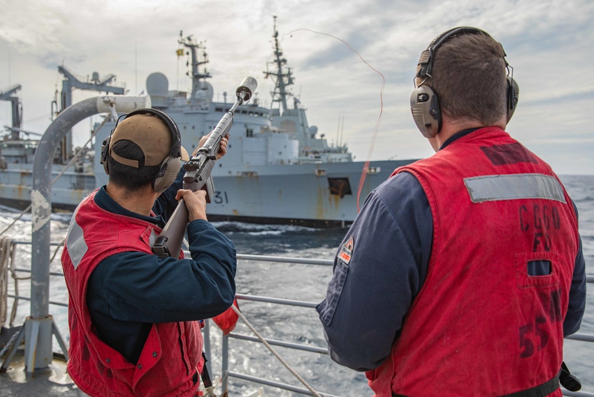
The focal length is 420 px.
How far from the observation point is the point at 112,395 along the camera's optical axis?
139 cm

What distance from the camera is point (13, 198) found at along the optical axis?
28.7 m

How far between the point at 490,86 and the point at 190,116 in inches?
908

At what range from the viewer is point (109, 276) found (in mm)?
1201

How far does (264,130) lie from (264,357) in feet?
61.1

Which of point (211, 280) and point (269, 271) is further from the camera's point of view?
point (269, 271)

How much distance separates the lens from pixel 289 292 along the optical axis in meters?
10.2

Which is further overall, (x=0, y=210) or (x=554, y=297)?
(x=0, y=210)

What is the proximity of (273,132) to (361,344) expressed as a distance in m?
23.7

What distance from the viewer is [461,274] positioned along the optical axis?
3.22 ft

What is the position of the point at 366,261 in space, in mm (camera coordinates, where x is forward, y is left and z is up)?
(1012, -168, -151)

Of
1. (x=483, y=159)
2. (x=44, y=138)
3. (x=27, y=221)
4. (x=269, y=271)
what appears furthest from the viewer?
(x=27, y=221)

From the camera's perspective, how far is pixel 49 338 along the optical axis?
10.4 feet

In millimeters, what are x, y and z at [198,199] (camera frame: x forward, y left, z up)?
(1398, 328, -3)

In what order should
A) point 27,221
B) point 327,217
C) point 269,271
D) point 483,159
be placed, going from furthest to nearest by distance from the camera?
point 27,221 > point 327,217 > point 269,271 > point 483,159

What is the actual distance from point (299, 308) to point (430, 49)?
27.2 ft

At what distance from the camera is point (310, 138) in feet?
109

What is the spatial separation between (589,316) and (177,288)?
10046 millimetres

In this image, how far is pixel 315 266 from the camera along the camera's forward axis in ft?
45.8

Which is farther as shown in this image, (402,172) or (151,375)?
(151,375)

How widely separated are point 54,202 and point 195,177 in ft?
98.3

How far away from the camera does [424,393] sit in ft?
3.33

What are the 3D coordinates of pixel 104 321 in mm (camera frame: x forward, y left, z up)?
(1290, 593, -379)
